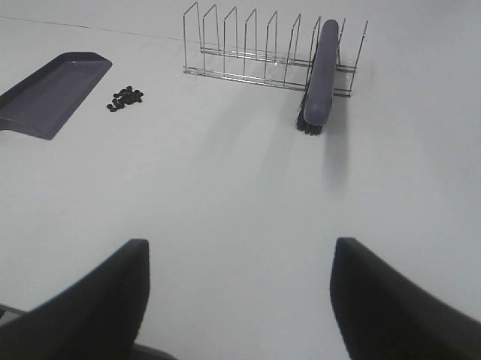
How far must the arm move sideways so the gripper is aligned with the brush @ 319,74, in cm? It comes to 10.7 centimeters right.
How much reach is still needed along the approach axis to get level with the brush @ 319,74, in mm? Close to 382 millimeters.
